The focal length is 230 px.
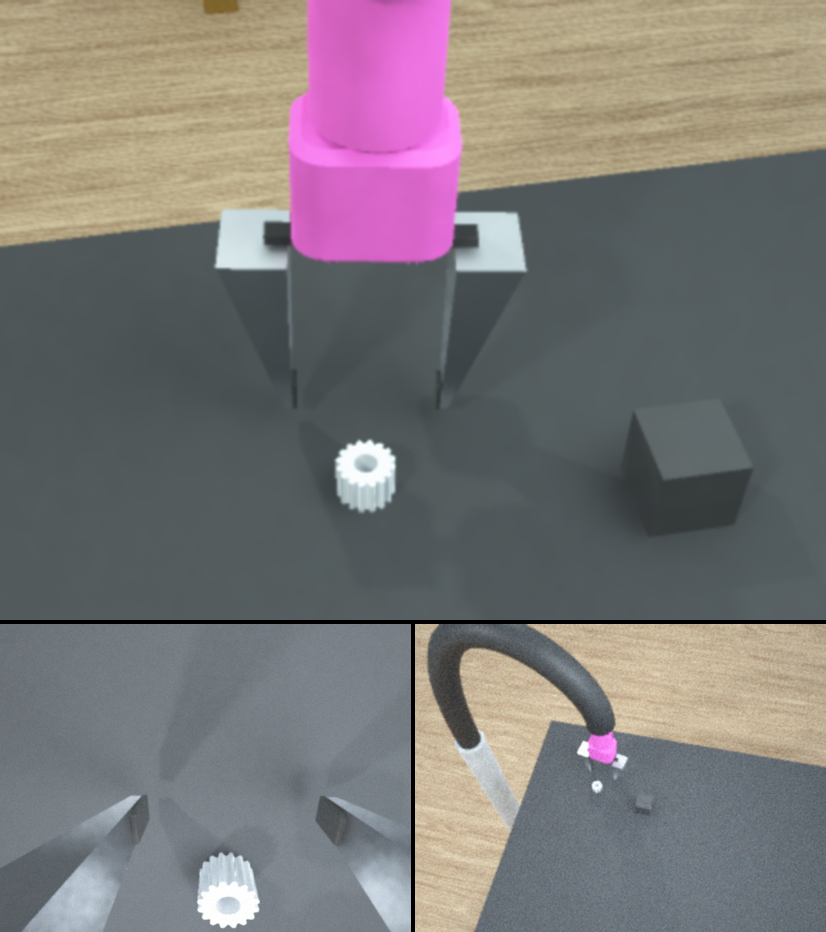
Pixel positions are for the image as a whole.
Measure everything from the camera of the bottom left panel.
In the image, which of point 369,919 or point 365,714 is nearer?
point 365,714

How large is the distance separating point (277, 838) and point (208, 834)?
0.034m

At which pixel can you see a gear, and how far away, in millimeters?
(227, 884), 101 millimeters

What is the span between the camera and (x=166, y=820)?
11.2 centimetres

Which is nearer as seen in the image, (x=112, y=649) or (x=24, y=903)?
(x=24, y=903)

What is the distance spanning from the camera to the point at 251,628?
0.083 metres

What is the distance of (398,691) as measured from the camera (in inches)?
3.47

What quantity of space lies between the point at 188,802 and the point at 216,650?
63mm

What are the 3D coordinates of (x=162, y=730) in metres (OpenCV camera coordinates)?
(-0.018, -0.019, 0.096)

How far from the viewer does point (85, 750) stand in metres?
0.101

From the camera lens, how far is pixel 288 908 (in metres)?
0.130

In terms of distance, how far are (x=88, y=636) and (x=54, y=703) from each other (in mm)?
29

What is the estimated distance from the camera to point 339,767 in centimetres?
10.0

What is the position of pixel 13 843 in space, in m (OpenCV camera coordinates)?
(-0.096, 0.033, 0.119)

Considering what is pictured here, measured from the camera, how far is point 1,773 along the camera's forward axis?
10.6cm

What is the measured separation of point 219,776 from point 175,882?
0.064 meters

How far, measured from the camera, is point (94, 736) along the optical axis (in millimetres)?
98

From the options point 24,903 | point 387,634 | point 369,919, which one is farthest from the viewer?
point 369,919
